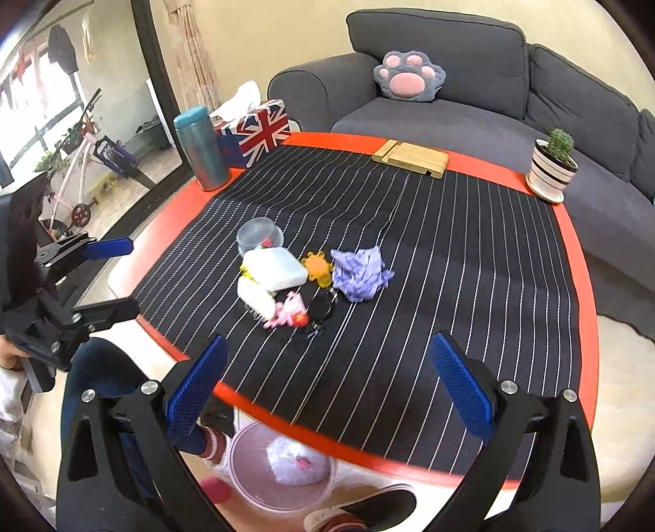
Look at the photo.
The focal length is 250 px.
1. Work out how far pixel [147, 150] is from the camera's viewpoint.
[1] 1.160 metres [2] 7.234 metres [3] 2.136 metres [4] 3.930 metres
[3]
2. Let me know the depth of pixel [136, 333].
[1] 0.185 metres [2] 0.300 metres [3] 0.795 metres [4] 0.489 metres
[3]
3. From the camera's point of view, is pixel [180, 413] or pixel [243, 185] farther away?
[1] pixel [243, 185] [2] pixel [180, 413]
[1]
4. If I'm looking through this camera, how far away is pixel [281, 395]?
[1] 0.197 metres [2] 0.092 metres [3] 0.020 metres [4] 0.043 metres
[1]
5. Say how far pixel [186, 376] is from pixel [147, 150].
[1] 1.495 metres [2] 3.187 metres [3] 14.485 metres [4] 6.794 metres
[2]
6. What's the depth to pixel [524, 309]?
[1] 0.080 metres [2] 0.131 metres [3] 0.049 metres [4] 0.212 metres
[4]
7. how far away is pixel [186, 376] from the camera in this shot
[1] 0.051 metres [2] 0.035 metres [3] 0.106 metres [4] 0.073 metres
[4]
